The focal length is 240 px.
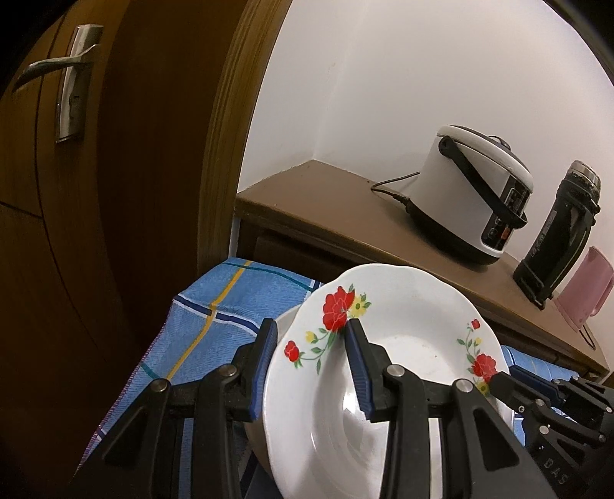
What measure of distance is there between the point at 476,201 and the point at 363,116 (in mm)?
400

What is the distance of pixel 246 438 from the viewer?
0.367 ft

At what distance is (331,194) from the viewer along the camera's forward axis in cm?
38.4

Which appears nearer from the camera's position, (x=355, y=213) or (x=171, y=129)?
(x=171, y=129)

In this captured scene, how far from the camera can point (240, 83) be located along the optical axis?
0.155 metres

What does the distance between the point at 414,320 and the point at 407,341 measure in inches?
0.60

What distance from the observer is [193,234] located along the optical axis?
21.9 centimetres

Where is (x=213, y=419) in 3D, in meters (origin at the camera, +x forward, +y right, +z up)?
(0.054, -0.028, -0.045)

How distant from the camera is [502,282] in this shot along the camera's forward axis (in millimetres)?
334

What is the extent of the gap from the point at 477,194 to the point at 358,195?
0.743 ft

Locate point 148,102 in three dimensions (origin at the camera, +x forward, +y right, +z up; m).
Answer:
(0.152, -0.160, 0.162)

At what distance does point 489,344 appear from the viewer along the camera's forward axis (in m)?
0.135

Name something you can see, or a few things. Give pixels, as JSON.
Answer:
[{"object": "pink jug", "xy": [583, 291]}, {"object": "wooden door", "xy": [77, 192]}]

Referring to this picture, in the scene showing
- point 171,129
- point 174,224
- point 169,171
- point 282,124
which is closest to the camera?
point 171,129

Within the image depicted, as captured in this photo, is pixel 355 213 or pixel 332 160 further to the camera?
pixel 332 160

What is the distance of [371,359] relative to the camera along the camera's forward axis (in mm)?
87

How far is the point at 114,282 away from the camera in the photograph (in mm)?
324
